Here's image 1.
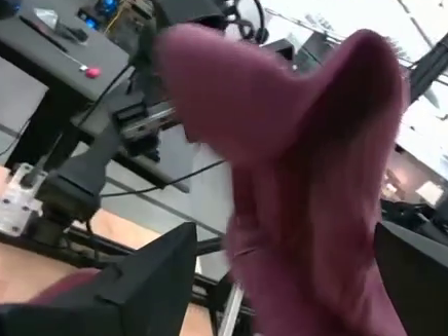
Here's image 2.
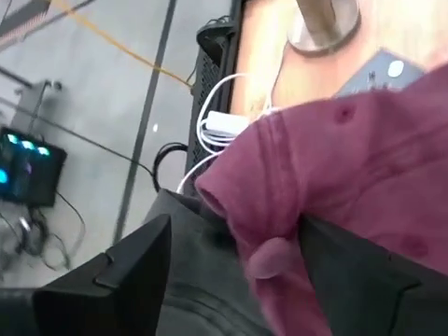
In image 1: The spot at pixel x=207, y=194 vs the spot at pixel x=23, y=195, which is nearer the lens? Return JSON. {"answer": "spot at pixel x=23, y=195"}
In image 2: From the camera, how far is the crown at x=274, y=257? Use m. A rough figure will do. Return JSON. {"answer_m": 0.1}
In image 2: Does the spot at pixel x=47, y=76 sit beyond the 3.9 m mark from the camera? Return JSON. {"answer": false}
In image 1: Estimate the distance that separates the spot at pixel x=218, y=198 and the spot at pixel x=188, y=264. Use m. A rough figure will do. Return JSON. {"answer_m": 3.4}
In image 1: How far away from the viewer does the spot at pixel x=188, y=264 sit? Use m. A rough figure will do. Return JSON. {"answer_m": 0.1}
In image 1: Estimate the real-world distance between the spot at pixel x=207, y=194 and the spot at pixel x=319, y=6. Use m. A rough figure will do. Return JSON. {"answer_m": 3.2}
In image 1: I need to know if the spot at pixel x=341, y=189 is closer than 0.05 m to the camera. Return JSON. {"answer": false}
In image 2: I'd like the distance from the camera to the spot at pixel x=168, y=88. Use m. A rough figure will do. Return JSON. {"answer_m": 1.9}
